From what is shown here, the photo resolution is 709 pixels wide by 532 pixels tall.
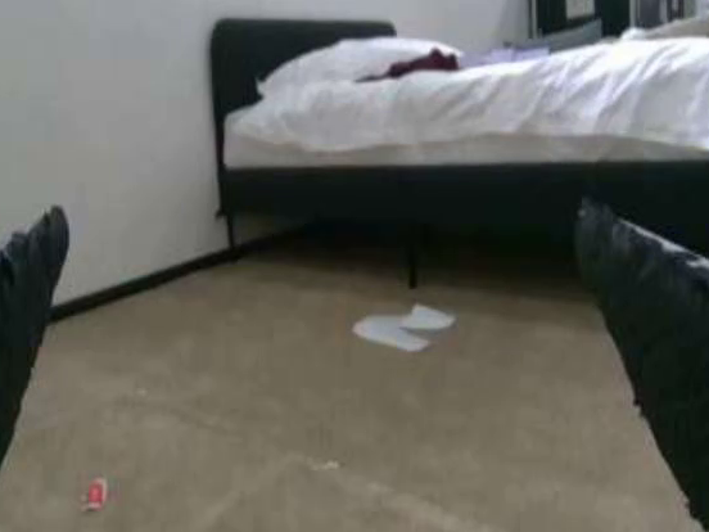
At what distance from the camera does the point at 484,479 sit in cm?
115.7

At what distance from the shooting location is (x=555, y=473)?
46.18 inches

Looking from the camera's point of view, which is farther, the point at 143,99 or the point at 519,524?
the point at 143,99

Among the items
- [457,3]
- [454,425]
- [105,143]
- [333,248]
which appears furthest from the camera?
[457,3]

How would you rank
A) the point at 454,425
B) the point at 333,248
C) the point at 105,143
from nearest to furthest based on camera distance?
the point at 454,425, the point at 105,143, the point at 333,248

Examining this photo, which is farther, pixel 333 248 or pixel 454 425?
pixel 333 248

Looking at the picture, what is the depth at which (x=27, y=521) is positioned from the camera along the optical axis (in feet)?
3.610

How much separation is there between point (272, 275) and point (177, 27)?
0.899m

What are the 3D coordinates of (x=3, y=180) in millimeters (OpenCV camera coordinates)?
(-1228, -223, 2052)

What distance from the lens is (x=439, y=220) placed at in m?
2.173

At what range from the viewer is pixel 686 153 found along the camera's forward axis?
1.688 metres

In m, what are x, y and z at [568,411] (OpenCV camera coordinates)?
(0.436, 0.225, 1.373)

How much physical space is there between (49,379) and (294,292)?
0.901 meters

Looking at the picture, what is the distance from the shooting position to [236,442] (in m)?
1.329

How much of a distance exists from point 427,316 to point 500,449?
715 millimetres

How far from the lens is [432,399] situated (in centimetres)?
145.8

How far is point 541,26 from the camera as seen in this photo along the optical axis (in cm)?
520.9

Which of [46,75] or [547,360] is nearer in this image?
[547,360]

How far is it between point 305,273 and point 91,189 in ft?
2.888

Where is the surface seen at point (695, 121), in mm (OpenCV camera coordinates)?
(829, -269, 1647)

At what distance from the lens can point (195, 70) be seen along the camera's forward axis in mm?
2678

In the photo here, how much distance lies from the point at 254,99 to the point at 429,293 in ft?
3.995

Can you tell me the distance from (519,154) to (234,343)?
0.957 m
